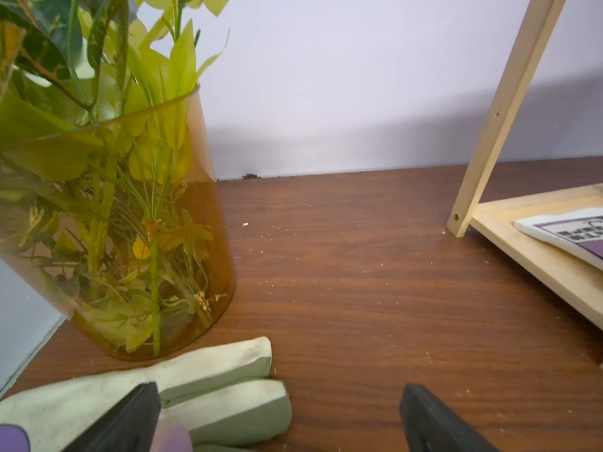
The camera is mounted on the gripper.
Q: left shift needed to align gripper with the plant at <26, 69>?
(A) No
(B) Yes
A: B
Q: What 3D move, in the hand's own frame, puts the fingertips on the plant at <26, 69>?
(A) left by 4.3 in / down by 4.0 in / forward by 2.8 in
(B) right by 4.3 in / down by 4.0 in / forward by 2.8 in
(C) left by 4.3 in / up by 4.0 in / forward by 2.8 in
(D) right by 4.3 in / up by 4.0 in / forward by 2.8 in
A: C
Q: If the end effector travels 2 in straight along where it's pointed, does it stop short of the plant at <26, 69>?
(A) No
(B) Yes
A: B
